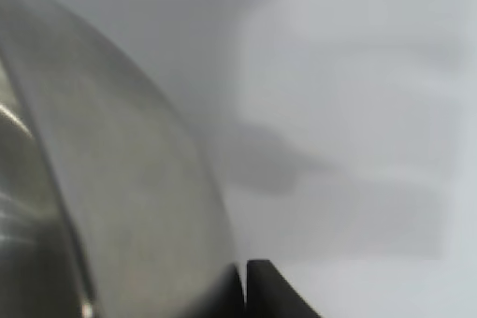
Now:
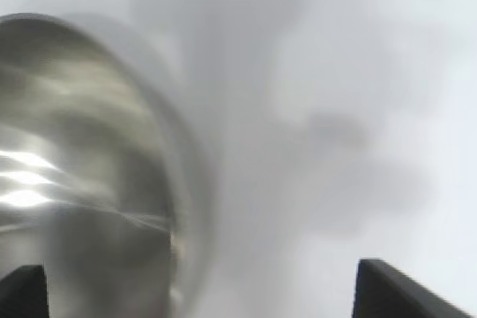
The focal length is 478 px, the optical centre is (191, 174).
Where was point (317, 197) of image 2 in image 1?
[242, 208]
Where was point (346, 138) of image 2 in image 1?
[271, 134]
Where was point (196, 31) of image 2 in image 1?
[83, 7]
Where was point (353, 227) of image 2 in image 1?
[286, 242]
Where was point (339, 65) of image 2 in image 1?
[257, 43]
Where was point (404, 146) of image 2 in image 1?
[339, 140]
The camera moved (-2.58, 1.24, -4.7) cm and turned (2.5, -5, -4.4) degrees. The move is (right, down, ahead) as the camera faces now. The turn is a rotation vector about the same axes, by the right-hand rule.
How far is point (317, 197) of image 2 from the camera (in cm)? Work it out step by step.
In image 1: (242, 208)
Lens distortion: small
Without the rotation = (242, 208) rotated by (-2.5, 5, 4.4) degrees = (281, 235)
Disparity in y = 235 − 197 = 38 px
Pixels from centre = 235 − 174 = 61 px
Depth = (focal length × move down − pixels from centre × move ahead) / disparity = (478 × 1.24 − 61 × (-4.7)) / 38 = (592.72 − (-286.7)) / 38 = 879.42 / 38 = 23.1 cm
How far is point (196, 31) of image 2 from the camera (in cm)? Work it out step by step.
In image 1: (83, 7)
Lens distortion: small
Without the rotation = (83, 7) rotated by (-2.5, 5, 4.4) degrees = (139, 26)
Disparity in x = 139 − 196 = -57 px
Pixels from centre = 139 − 191 = -52 px
Depth = (focal length × move right − pixels from centre × move ahead) / disparity = (478 × (-2.58) − (-52) × (-4.7)) / (-57) = (-1233.24 − 244.4) / (-57) = -1477.64 / (-57) = 25.9 cm
